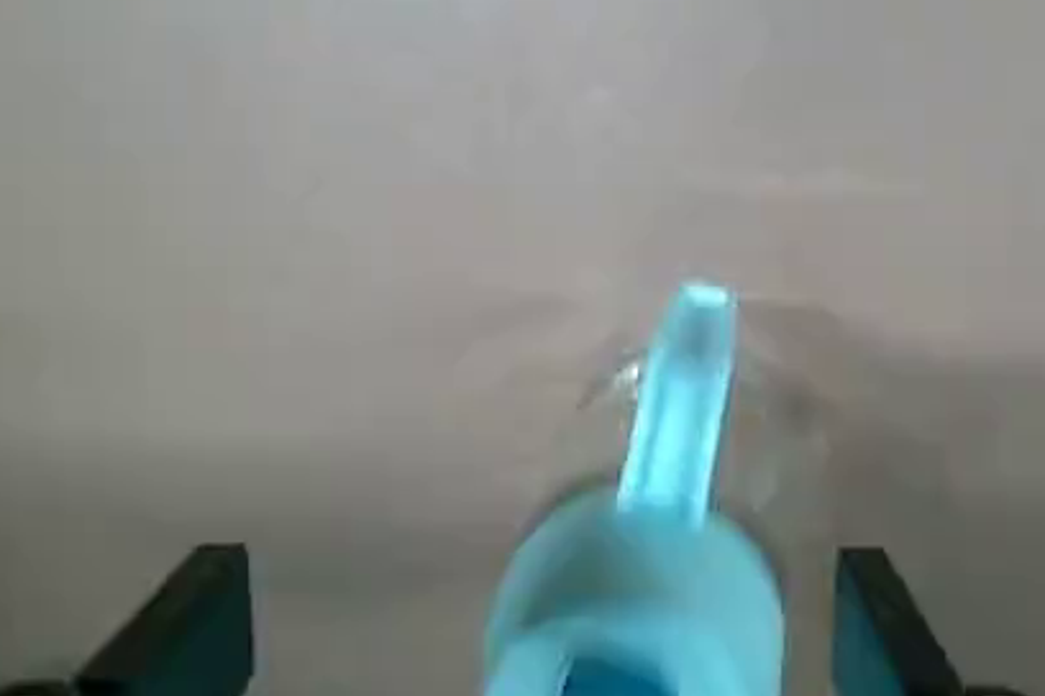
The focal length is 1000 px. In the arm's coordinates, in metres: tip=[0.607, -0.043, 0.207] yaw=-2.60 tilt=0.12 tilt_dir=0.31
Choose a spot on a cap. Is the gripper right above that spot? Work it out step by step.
Cap: at (623, 661)
Going straight down, the gripper lands at: (653, 322)
Offset right in the picture: about 0.009 m, ignoring height (the point only appears left of the landing spot because of the viewpoint)
Offset up in the picture: about -0.028 m
Picture right, in the arm's axes = (cos(yaw), sin(yaw)) = (cos(-2.60), sin(-2.60)) = (-0.857, -0.516)
Picture up, in the arm's axes = (-sin(yaw), cos(yaw)) = (0.516, -0.857)
Move = offset right * picture right + offset up * picture up = 0.009 * (-0.857, -0.516) + (-0.028) * (0.516, -0.857) = (-0.022, 0.019) m
New position = tip + move = (0.607, -0.043) + (-0.022, 0.019) = (0.585, -0.024) m
Distance to move = sqrt((-0.022)^2 + 0.019^2) = 0.029 m
Lined up (within 0.02 m)? 0.029 >= 0.02, so no
